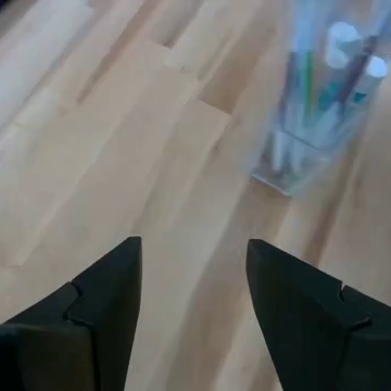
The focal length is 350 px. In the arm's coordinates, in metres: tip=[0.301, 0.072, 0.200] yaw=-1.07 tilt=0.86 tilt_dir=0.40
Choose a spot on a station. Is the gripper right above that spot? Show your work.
Station: at (319, 99)
Going straight down, the gripper lands at: (150, 339)
Offset right in the picture ≈ 0.121 m
Offset up in the picture ≈ 0.163 m
Picture right, in the arm's axes = (cos(yaw), sin(yaw)) = (cos(-1.07), sin(-1.07)) = (0.480, -0.877)
Picture up, in the arm's axes = (-sin(yaw), cos(yaw)) = (0.877, 0.480)
Move = offset right × picture right + offset up × picture up = 0.121 × (0.480, -0.877) + 0.163 × (0.877, 0.480) = (0.201, -0.028) m
Target = tip + move = (0.301, 0.072) + (0.201, -0.028) = (0.502, 0.044) m
Length of the move = √(0.201² + (-0.028)²) = 0.203 m
Lined up (within 0.02 m)? 0.203 ≥ 0.02, so no
